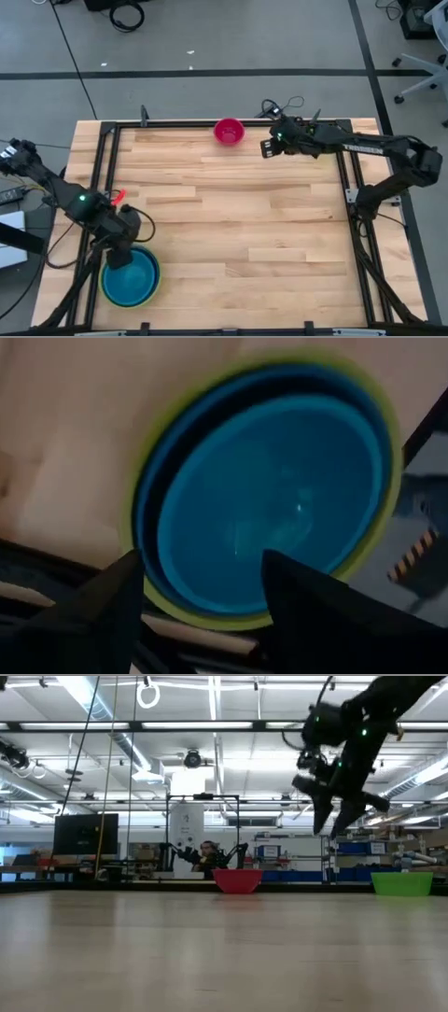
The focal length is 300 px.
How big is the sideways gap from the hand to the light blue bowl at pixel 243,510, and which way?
1.5in to the right, more or less.
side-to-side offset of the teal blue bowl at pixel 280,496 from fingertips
Estimate: 2.6in to the right.
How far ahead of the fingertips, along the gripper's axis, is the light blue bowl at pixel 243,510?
Approx. 4.7in.
